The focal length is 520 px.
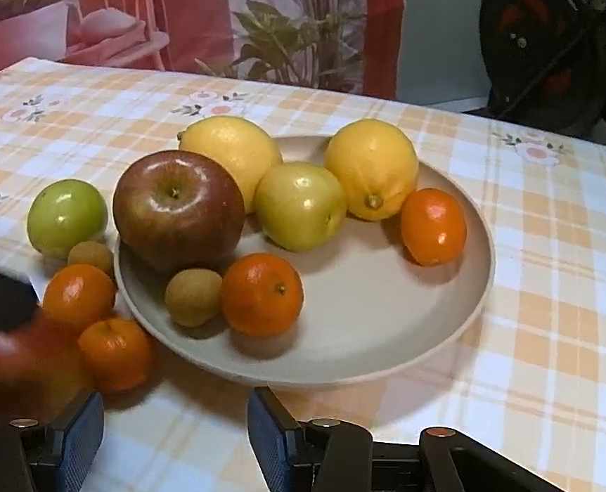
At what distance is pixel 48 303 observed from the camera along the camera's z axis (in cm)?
22.3

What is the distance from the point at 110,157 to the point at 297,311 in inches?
9.00

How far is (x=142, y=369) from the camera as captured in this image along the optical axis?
0.686 ft

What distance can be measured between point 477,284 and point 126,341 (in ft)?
0.539

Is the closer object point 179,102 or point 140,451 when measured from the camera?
point 140,451

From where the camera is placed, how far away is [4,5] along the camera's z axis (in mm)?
567

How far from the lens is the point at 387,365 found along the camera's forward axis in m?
0.210

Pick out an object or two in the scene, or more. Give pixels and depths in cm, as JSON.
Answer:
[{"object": "dark red apple", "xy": [179, 211], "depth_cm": 23.3}, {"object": "exercise bike", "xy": [573, 46], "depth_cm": 104.4}, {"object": "green apple", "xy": [68, 218], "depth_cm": 26.5}, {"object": "beige plate", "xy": [397, 341], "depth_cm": 23.9}]

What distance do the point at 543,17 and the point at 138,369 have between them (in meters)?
1.267

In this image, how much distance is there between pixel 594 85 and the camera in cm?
104.4

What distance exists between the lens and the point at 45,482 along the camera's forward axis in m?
0.082

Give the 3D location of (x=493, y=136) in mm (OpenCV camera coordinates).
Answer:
(160, -89, 405)

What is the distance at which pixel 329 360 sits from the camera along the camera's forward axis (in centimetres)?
23.1

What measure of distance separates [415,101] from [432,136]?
1.149m

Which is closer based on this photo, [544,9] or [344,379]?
[344,379]

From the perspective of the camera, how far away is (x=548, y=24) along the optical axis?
1.092 metres

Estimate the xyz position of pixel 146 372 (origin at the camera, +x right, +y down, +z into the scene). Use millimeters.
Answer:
(-66, 54, 212)

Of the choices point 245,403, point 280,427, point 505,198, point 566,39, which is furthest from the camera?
point 566,39
